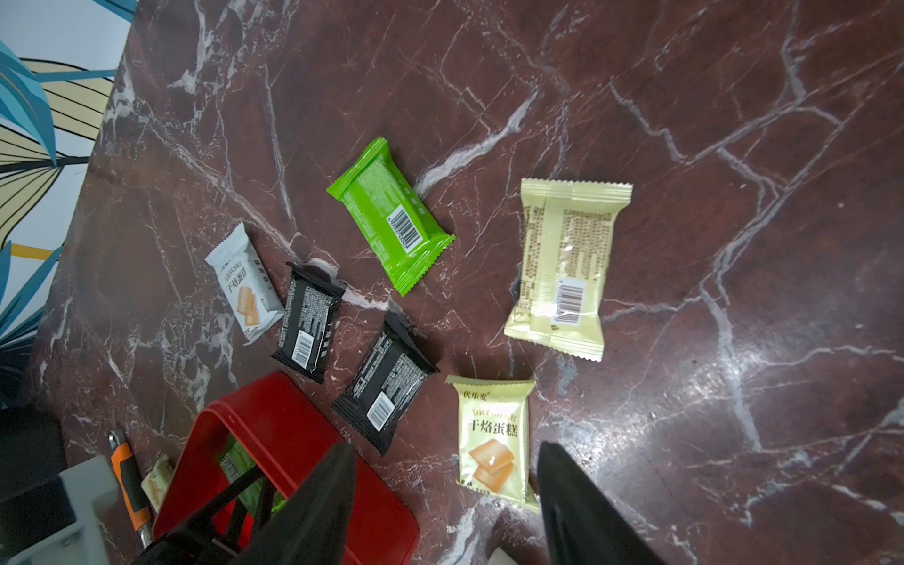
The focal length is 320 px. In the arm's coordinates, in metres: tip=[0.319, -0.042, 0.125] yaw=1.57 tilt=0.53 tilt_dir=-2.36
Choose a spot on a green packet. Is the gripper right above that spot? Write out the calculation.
Green packet: at (406, 238)
Spot straight below the gripper: (516, 347)
Offset right in the picture ≈ -0.068 m
Offset up in the picture ≈ 0.064 m
Picture right, in the arm's axes = (cos(yaw), sin(yaw)) = (cos(1.57), sin(1.57)) = (0.001, 1.000)
Picture up, in the arm's axes = (-sin(yaw), cos(yaw)) = (-1.000, 0.001)
Move = offset right × picture right + offset up × picture up = -0.068 × (0.001, 1.000) + 0.064 × (-1.000, 0.001) = (-0.064, -0.068) m
Target = tip + move = (0.319, -0.042) + (-0.064, -0.068) = (0.255, -0.110) m
Distance to move = √((-0.064)² + (-0.068)²) = 0.093 m
Lined up (within 0.02 m)? 0.093 ≥ 0.02, so no
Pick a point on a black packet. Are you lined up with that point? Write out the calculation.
Black packet: at (372, 405)
Spot straight below the gripper: (516, 347)
Offset right in the picture ≈ -0.099 m
Offset up in the picture ≈ -0.049 m
Picture right, in the arm's axes = (cos(yaw), sin(yaw)) = (cos(1.57), sin(1.57)) = (0.001, 1.000)
Picture up, in the arm's axes = (-sin(yaw), cos(yaw)) = (-1.000, 0.001)
Move = offset right × picture right + offset up × picture up = -0.099 × (0.001, 1.000) + (-0.049) × (-1.000, 0.001) = (0.049, -0.099) m
Target = tip + move = (0.319, -0.042) + (0.049, -0.099) = (0.368, -0.141) m
Distance to move = √(0.049² + (-0.099)²) = 0.110 m
Lined up (within 0.02 m)? 0.110 ≥ 0.02, so no
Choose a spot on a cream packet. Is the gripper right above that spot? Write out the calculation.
Cream packet: at (233, 260)
Spot straight below the gripper: (516, 347)
Offset right in the picture ≈ -0.236 m
Offset up in the picture ≈ 0.046 m
Picture right, in the arm's axes = (cos(yaw), sin(yaw)) = (cos(1.57), sin(1.57)) = (0.001, 1.000)
Picture up, in the arm's axes = (-sin(yaw), cos(yaw)) = (-1.000, 0.001)
Move = offset right × picture right + offset up × picture up = -0.236 × (0.001, 1.000) + 0.046 × (-1.000, 0.001) = (-0.046, -0.236) m
Target = tip + move = (0.319, -0.042) + (-0.046, -0.236) = (0.273, -0.278) m
Distance to move = √((-0.046)² + (-0.236)²) = 0.240 m
Lined up (within 0.02 m)? 0.240 ≥ 0.02, so no
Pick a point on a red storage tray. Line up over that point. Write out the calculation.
Red storage tray: at (268, 413)
Spot straight below the gripper: (516, 347)
Offset right in the picture ≈ -0.180 m
Offset up in the picture ≈ -0.061 m
Picture right, in the arm's axes = (cos(yaw), sin(yaw)) = (cos(1.57), sin(1.57)) = (0.001, 1.000)
Picture up, in the arm's axes = (-sin(yaw), cos(yaw)) = (-1.000, 0.001)
Move = offset right × picture right + offset up × picture up = -0.180 × (0.001, 1.000) + (-0.061) × (-1.000, 0.001) = (0.061, -0.180) m
Target = tip + move = (0.319, -0.042) + (0.061, -0.180) = (0.380, -0.222) m
Distance to move = √(0.061² + (-0.180)²) = 0.190 m
Lined up to begin with (within 0.02 m)? 0.190 ≥ 0.02, so no
